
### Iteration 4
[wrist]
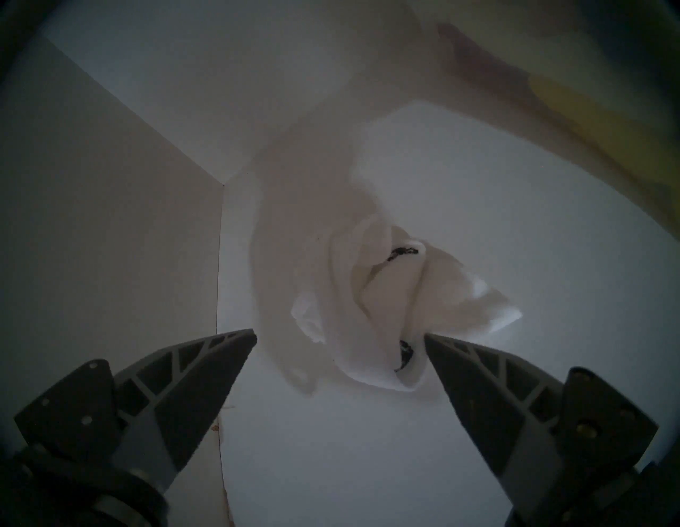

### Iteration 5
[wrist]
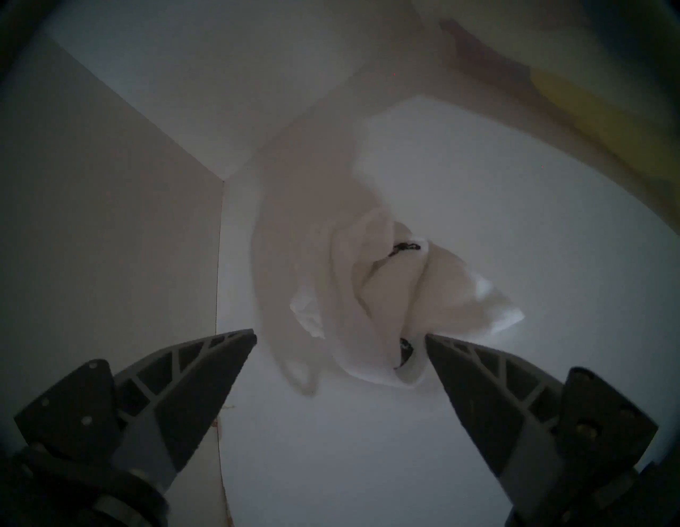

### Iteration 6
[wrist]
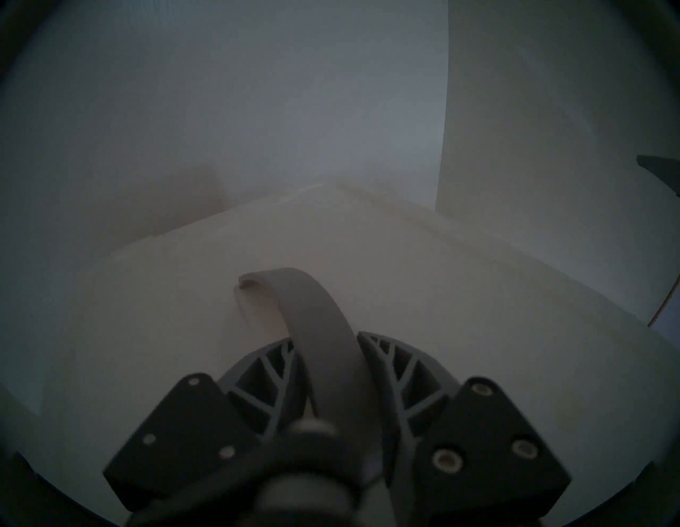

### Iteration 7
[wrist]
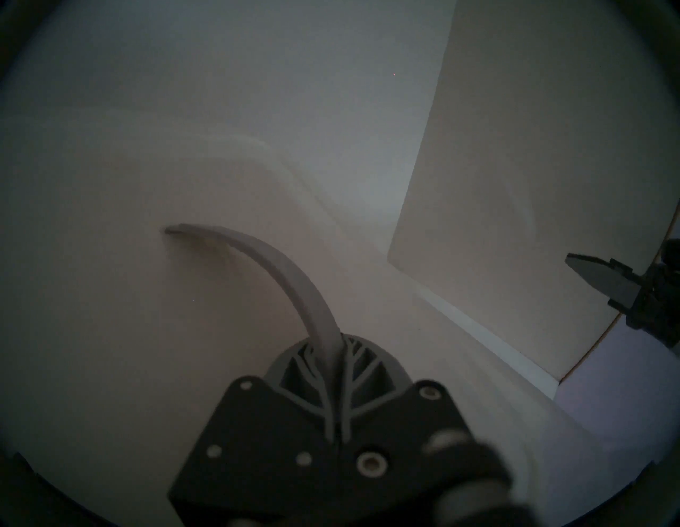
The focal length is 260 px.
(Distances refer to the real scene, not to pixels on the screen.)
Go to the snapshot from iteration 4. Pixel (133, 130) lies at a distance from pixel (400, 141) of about 0.350 meters.
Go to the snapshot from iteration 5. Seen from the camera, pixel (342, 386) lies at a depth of 0.162 meters.
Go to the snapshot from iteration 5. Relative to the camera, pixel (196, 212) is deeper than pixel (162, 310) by 0.110 meters.
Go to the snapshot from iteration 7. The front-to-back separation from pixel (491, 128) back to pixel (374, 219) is 0.156 meters.
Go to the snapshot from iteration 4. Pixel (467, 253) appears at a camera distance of 0.160 meters.
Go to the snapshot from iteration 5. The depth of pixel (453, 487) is 0.104 meters.
